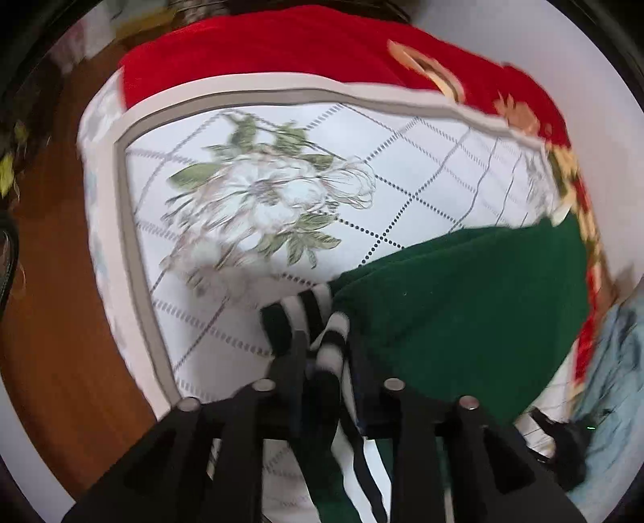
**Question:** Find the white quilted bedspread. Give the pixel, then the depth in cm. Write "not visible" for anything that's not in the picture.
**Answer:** (403, 193), 20.3 centimetres

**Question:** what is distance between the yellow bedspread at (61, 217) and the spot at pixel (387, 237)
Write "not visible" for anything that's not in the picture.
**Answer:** not visible

